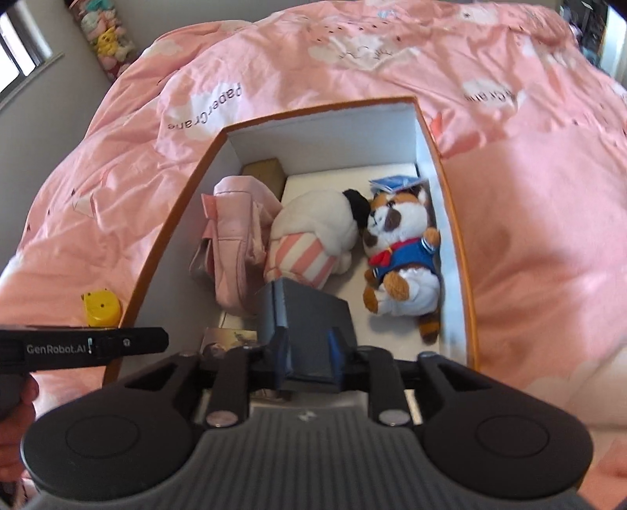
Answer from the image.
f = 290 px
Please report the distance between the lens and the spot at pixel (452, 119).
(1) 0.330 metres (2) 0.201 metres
1
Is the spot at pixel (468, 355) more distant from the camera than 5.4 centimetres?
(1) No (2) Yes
2
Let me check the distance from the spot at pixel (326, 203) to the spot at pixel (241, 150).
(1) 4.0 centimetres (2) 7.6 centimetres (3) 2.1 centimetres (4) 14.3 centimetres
4
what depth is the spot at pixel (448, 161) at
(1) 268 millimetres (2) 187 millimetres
1
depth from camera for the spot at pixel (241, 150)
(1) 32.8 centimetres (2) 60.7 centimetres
1
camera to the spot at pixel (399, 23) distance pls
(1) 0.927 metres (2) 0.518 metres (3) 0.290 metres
2
